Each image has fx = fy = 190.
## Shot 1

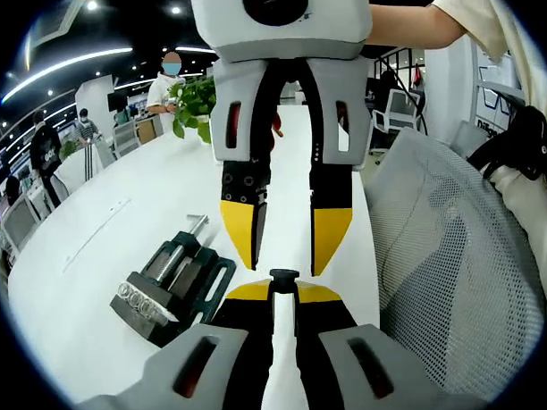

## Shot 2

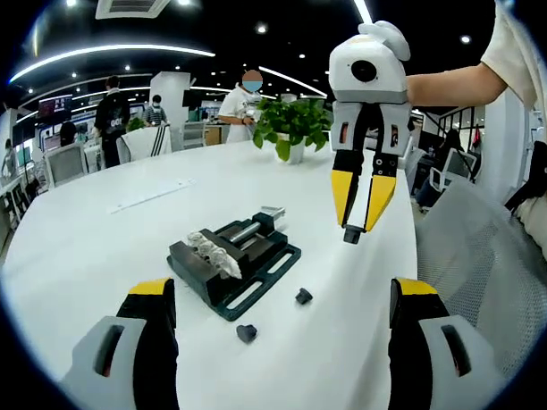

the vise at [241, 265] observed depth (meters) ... 0.20
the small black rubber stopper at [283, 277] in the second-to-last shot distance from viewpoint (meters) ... 0.11
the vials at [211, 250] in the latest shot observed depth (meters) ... 0.20
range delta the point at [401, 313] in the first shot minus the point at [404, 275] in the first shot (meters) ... -0.03
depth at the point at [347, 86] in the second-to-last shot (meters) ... 0.08
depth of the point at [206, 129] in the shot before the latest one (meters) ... 0.62
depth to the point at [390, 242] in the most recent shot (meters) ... 0.30
